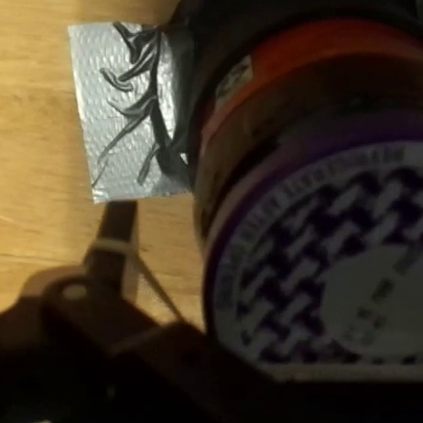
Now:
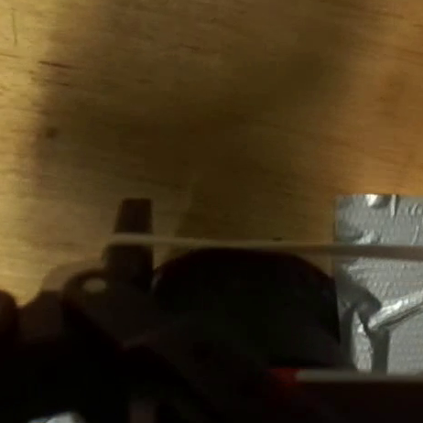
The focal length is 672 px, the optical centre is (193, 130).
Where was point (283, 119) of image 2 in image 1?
out of view
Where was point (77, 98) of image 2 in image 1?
out of view
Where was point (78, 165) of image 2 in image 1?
out of view
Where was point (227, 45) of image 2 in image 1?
out of view
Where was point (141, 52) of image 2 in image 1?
out of view
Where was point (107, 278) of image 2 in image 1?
on the gripper
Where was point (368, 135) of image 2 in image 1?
out of view
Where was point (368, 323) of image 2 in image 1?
out of view
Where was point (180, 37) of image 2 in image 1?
out of view
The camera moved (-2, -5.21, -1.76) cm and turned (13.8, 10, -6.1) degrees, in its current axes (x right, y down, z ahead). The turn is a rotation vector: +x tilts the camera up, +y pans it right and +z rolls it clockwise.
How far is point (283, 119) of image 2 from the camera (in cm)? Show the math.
Same point in image 1: out of view, so can't triangulate
Depth ≈ 24.6 cm
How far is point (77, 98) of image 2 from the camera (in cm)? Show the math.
Same point in image 1: out of view, so can't triangulate
Depth ≈ 23.8 cm
